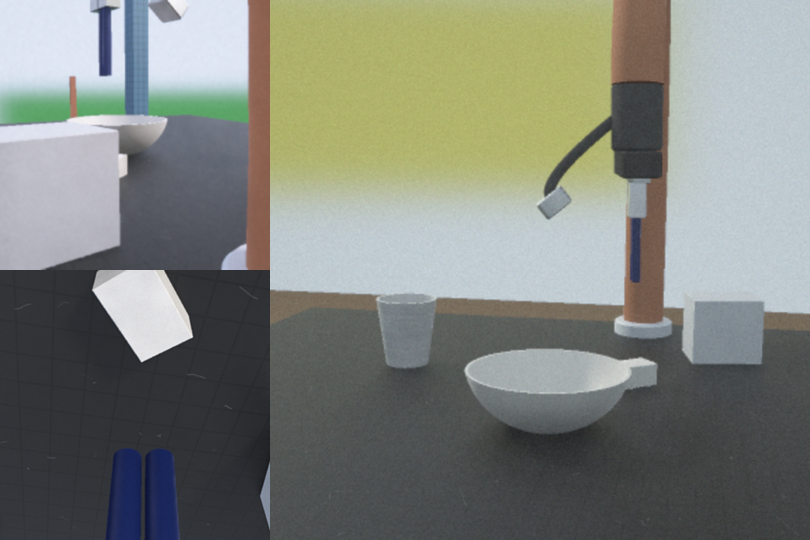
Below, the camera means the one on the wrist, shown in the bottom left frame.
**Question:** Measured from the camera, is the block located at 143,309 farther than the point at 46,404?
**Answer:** No

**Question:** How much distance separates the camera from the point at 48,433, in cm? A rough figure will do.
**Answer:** 29 centimeters

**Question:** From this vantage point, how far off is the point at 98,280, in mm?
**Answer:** 201 millimeters

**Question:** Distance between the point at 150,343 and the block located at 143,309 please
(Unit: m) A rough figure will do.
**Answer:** 0.02 meters

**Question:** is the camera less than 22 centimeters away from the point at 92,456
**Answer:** No

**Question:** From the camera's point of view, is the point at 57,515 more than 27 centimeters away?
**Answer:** Yes

